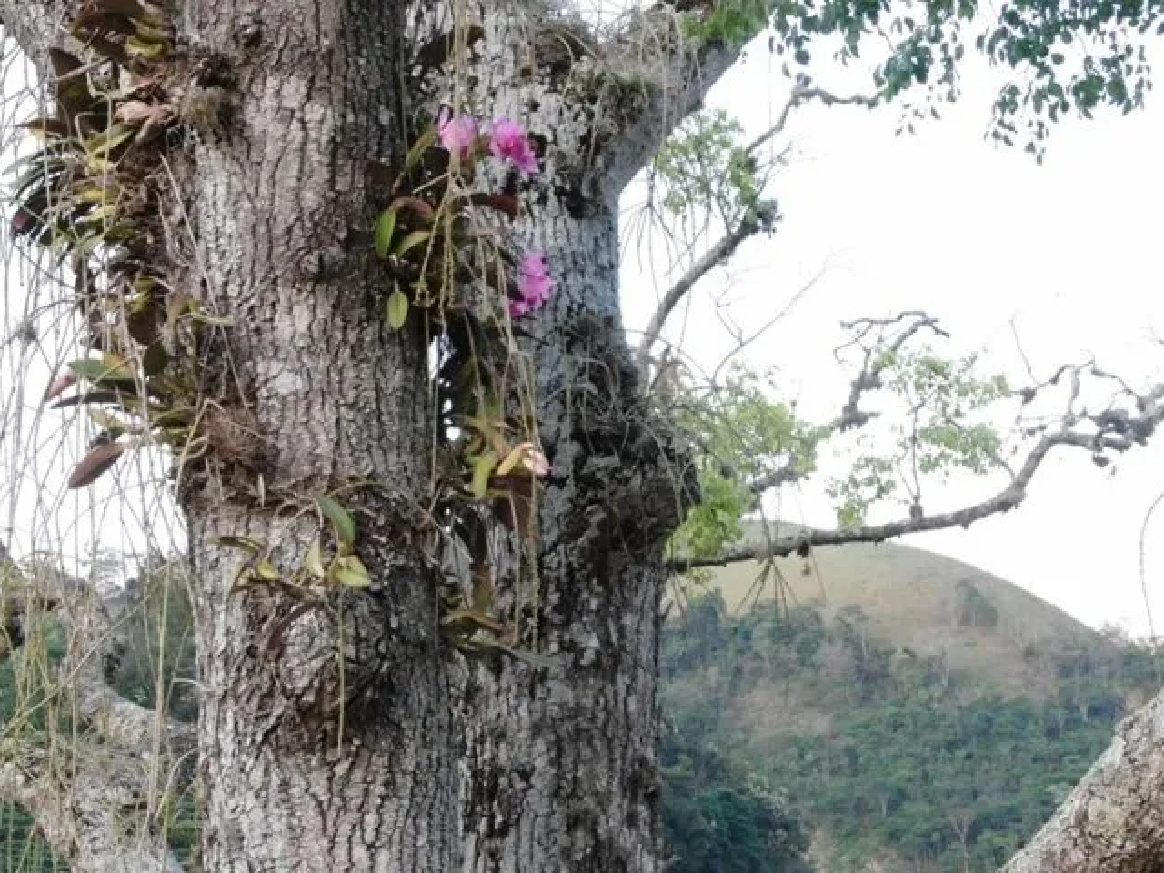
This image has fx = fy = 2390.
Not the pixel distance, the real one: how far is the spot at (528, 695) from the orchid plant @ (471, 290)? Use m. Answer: Approximately 1.26 m.
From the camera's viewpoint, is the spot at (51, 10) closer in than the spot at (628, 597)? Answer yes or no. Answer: yes
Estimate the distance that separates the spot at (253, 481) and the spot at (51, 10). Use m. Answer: Around 1.20 m.
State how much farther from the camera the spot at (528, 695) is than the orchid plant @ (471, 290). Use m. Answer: The spot at (528, 695) sits 0.90 m further back.
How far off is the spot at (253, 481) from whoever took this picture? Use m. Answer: Looks like 4.24 m.
